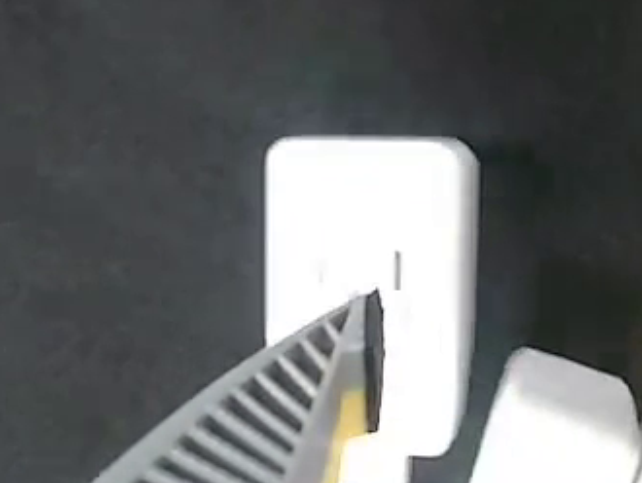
[request] What's the depth to the point at x=499, y=69? Measure in inches. Don't use digits.
[reply] six inches
[request] What's the depth to the point at x=88, y=269? Measure in inches. Don't use digits.
[reply] seven inches
[request] What's the depth to the point at x=20, y=172? Measure in inches. Don't use digits.
[reply] seven inches
[request] What's the depth to the point at x=320, y=454? Measure in inches. Don't use digits.
[reply] four inches
[request] What's the depth to the point at x=314, y=250? Measure in inches. Don't use digits.
[reply] six inches
[request] What's the depth to the point at x=88, y=139? Measure in inches. Don't use digits.
[reply] seven inches
[request] Could you estimate how far the point at x=100, y=170 is from the camera? Measure in inches. Don't use digits.
[reply] seven inches
